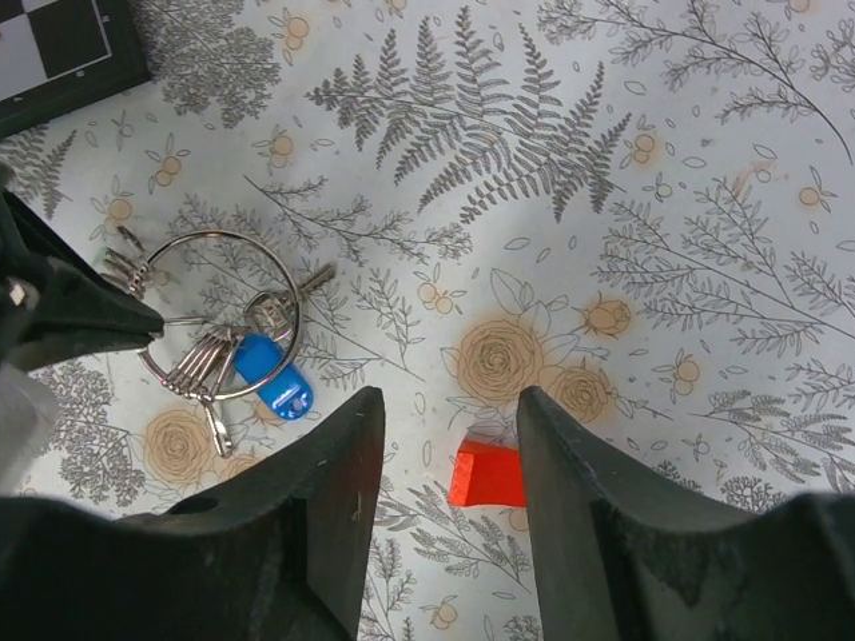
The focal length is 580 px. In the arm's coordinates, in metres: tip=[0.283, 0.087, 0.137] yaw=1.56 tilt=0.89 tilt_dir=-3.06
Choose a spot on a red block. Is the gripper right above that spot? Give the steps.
Red block: pixel (488, 484)
Where the gripper would land: (485, 367)
Offset right in the image ≈ 0.002 m
Offset up in the image ≈ -0.052 m
Image right, in the arm's axes = (cos(yaw), sin(yaw)) = (cos(1.56), sin(1.56)) = (0.011, 1.000)
Image up, in the arm's axes = (-sin(yaw), cos(yaw)) = (-1.000, 0.011)
Move = offset right × image right + offset up × image up = 0.002 × (0.011, 1.000) + (-0.052) × (-1.000, 0.011) = (0.052, 0.001) m
Goal = tip + move = (0.283, 0.087) + (0.052, 0.001) = (0.335, 0.088) m
Length of the move = √(0.052² + 0.001²) = 0.052 m
Lined up (within 0.02 m)? 0.052 ≥ 0.02, so no
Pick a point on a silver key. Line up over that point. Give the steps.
Silver key: pixel (269, 317)
Where the gripper would land: (485, 367)
Offset right in the image ≈ -0.110 m
Offset up in the image ≈ 0.026 m
Image right, in the arm's axes = (cos(yaw), sin(yaw)) = (cos(1.56), sin(1.56)) = (0.011, 1.000)
Image up, in the arm's axes = (-sin(yaw), cos(yaw)) = (-1.000, 0.011)
Move = offset right × image right + offset up × image up = -0.110 × (0.011, 1.000) + 0.026 × (-1.000, 0.011) = (-0.027, -0.110) m
Goal = tip + move = (0.283, 0.087) + (-0.027, -0.110) = (0.256, -0.023) m
Length of the move = √((-0.027)² + (-0.110)²) = 0.113 m
Lined up before moving (within 0.02 m)? 0.113 ≥ 0.02, so no
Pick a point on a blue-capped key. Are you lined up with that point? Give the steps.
Blue-capped key: pixel (287, 394)
Where the gripper would land: (485, 367)
Offset right in the image ≈ -0.099 m
Offset up in the image ≈ -0.013 m
Image right, in the arm's axes = (cos(yaw), sin(yaw)) = (cos(1.56), sin(1.56)) = (0.011, 1.000)
Image up, in the arm's axes = (-sin(yaw), cos(yaw)) = (-1.000, 0.011)
Move = offset right × image right + offset up × image up = -0.099 × (0.011, 1.000) + (-0.013) × (-1.000, 0.011) = (0.012, -0.099) m
Goal = tip + move = (0.283, 0.087) + (0.012, -0.099) = (0.295, -0.012) m
Length of the move = √(0.012² + (-0.099)²) = 0.100 m
Lined up (within 0.02 m)? 0.100 ≥ 0.02, so no
